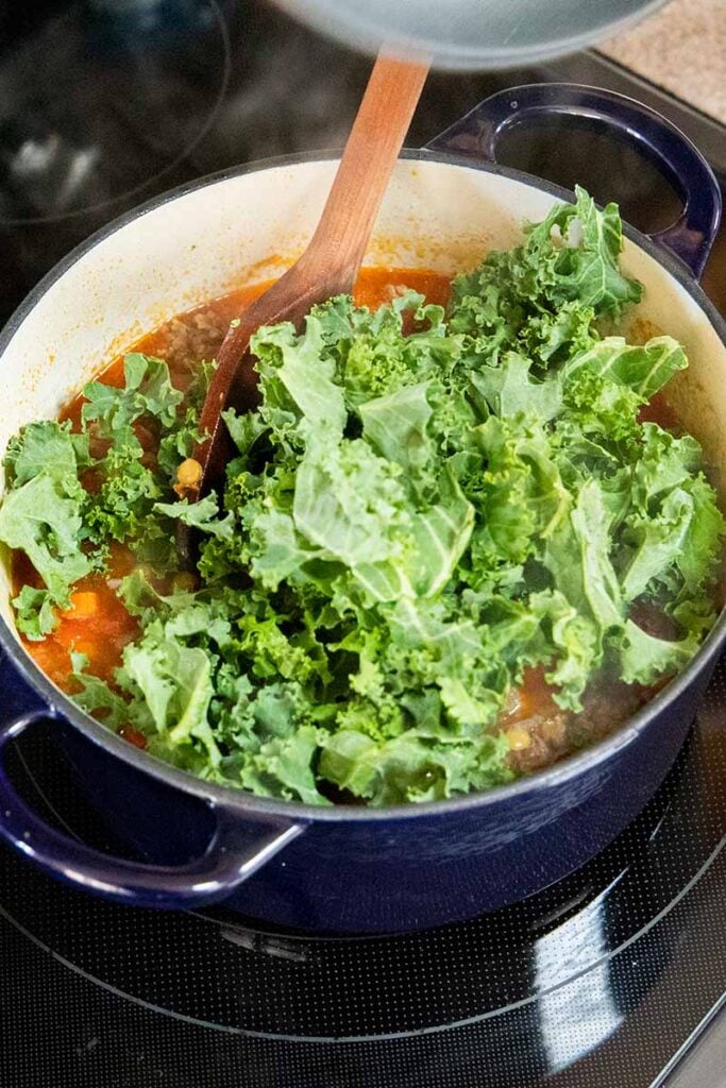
camera-to-wooden spoon at 317,259 distance (centimetres): 63.3
